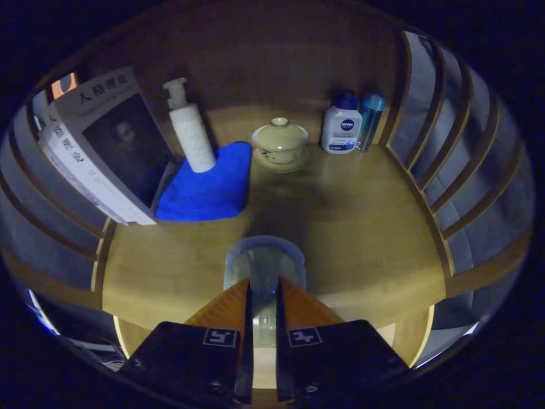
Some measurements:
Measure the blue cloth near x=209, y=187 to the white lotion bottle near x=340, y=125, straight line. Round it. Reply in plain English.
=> ~22 cm
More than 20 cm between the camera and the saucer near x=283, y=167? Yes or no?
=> yes
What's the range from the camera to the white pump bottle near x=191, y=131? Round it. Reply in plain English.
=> Maybe 22 cm.
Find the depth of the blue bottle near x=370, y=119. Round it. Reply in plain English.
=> The depth is 23 cm.
